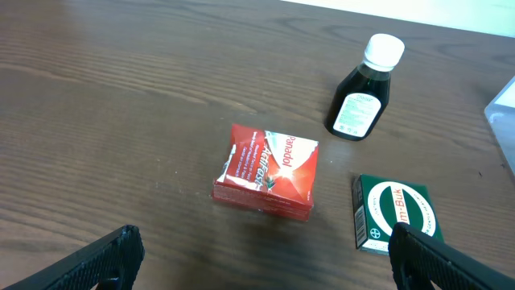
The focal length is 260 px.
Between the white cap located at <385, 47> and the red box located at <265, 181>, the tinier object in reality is the white cap.
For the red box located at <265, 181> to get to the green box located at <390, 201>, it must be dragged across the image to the right.
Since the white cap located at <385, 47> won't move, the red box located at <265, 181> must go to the right in the image to meet it.
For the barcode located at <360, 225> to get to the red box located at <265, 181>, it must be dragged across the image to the left.
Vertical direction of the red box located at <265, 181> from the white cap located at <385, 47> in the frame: down
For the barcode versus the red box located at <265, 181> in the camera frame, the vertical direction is down.
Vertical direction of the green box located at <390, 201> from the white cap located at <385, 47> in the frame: down
